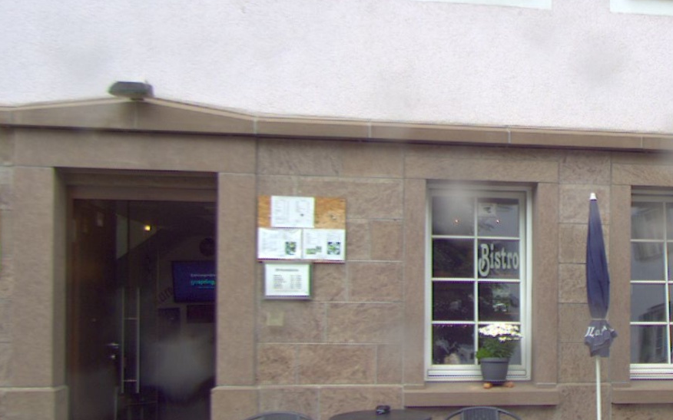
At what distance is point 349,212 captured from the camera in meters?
5.58

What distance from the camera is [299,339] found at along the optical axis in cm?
543

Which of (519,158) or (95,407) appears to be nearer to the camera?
(519,158)

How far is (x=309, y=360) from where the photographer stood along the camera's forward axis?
214 inches

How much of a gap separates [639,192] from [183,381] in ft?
26.0

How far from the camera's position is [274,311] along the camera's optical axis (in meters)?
5.50

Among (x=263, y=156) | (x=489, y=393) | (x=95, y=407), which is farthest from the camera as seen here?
(x=95, y=407)

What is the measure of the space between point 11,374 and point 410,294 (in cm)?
272

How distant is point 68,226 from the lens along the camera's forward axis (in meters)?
5.90

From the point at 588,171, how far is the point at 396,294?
5.52ft

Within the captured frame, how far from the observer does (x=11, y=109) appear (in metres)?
5.61

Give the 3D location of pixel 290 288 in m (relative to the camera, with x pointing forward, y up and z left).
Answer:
(5.47, -0.54, 0.31)

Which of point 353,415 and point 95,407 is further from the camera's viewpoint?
point 95,407

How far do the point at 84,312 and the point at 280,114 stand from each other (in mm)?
2150

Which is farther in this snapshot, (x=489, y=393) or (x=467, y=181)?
(x=467, y=181)

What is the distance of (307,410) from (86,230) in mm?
2124

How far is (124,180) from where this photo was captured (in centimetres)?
576

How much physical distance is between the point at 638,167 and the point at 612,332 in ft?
3.99

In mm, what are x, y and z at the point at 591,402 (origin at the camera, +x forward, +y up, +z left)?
(5210, -1341, -1853)

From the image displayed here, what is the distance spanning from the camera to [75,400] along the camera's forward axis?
5905 mm

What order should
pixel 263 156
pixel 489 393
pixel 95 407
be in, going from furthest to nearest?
pixel 95 407 → pixel 263 156 → pixel 489 393

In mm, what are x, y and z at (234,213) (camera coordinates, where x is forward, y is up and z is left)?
(5554, -38, 686)

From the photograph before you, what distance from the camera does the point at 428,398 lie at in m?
5.26
